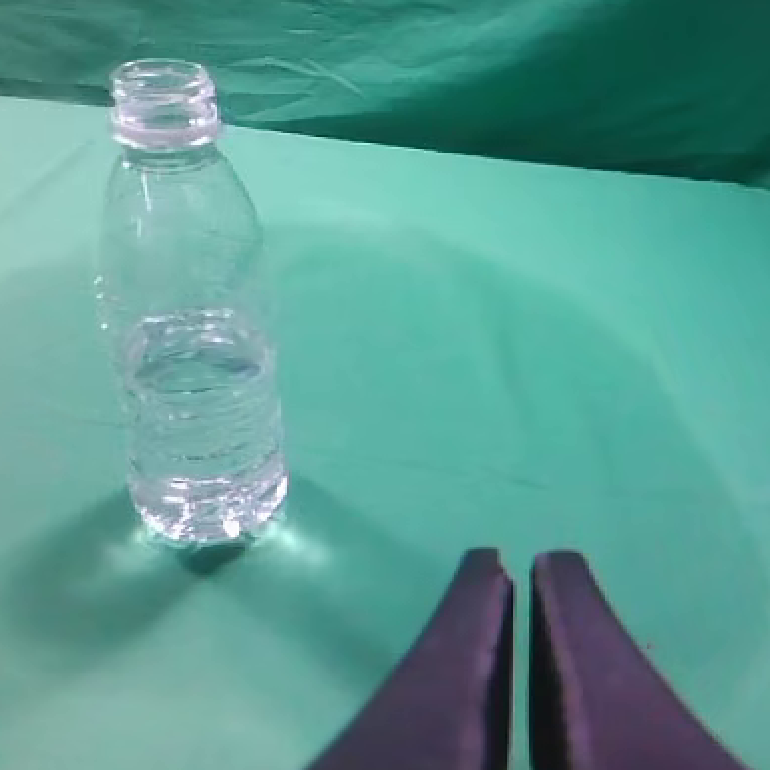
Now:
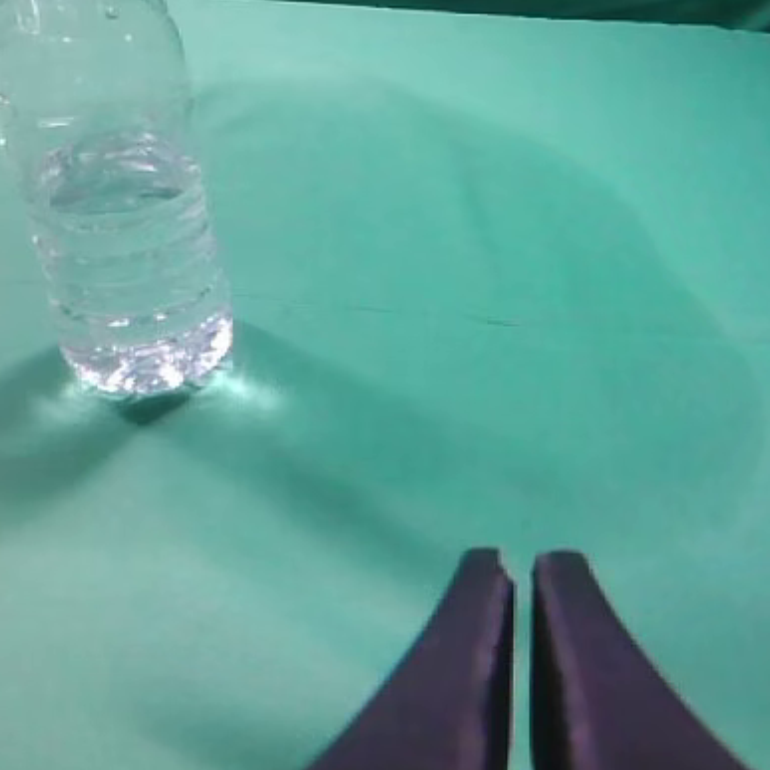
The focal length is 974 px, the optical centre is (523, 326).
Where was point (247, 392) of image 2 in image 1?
[298, 545]
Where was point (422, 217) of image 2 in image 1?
[460, 371]
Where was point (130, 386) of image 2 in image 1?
[192, 535]
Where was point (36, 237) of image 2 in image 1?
[124, 408]
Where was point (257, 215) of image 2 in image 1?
[309, 363]
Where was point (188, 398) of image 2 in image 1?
[244, 549]
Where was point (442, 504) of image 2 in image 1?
hidden
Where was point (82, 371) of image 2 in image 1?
[149, 517]
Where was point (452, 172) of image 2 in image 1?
[489, 325]
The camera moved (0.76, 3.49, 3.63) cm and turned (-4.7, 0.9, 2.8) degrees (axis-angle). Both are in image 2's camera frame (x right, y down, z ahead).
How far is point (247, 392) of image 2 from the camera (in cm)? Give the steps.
Match in image 1: (298, 545)
Lens distortion: small
With the camera's turn undone = (298, 545) rotated by (4.7, -0.9, -2.8) degrees = (294, 474)
Disparity in y = 474 - 392 = 82 px
Pixels from centre = 474 - 326 = 148 px
Depth = (focal length * move down - pixels from centre * move ahead) / disparity = (974 * 3.49 - 148 * 3.63) / 82 = (3399.26 - 537.24) / 82 = 2862.02 / 82 = 34.9 cm
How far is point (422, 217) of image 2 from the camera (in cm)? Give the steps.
Match in image 1: (460, 371)
Lens distortion: small
With the camera's turn undone = (460, 371) rotated by (4.7, -0.9, -2.8) degrees = (445, 294)
Disparity in y = 294 - 217 = 77 px
Pixels from centre = 294 - 326 = -32 px
Depth = (focal length * move down - pixels from centre * move ahead) / disparity = (974 * 3.49 - (-32) * 3.63) / 77 = (3399.26 - (-116.16)) / 77 = 3515.42 / 77 = 45.7 cm
